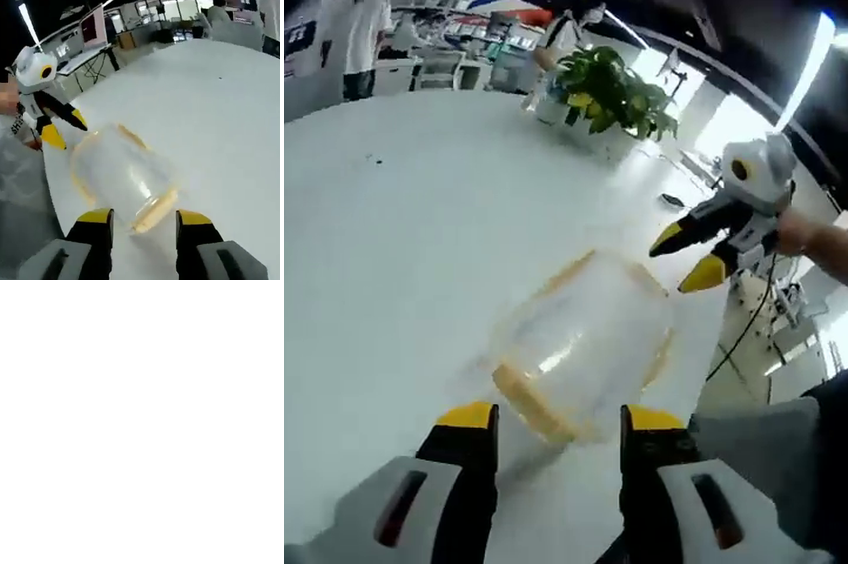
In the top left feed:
**So how far is the spot at column 171, row 213 from the spot at column 133, row 266, in centimetres? Tell me briefly.**
roughly 10.6 cm

**Along the viewing direction, how far away is the spot at column 224, row 90, in centimetres? Tell me briefly.**
Approximately 34.3 cm.

**Of the two, the spot at column 130, row 71 and the spot at column 171, row 242, which is closest to the camera? Answer in a sentence.**
The spot at column 171, row 242 is nearer.

